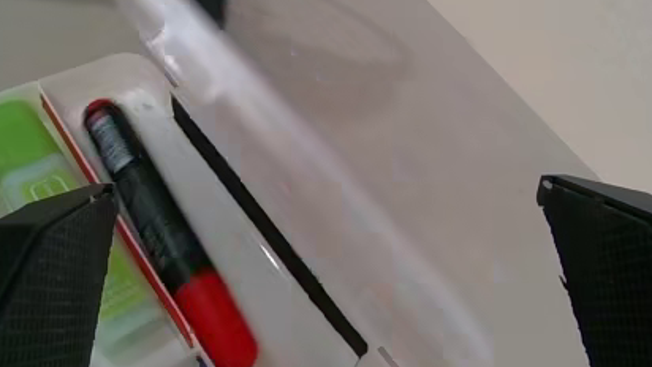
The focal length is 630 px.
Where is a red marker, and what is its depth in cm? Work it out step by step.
Location: (184, 266)
Edge pixels: (146, 251), (188, 226)
Span in the image = sqrt((188 - 146)^2 + (251 - 226)^2) = 49 px
Real span: about 1.8 cm
Distance from the camera = focal length * real span / span in the image = 630 * 1.8 / 49 = 23.1 cm
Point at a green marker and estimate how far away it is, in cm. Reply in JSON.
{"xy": [11, 141], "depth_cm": 26.3}
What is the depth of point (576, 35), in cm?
44.4
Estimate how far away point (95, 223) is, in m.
0.094
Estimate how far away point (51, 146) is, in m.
0.265
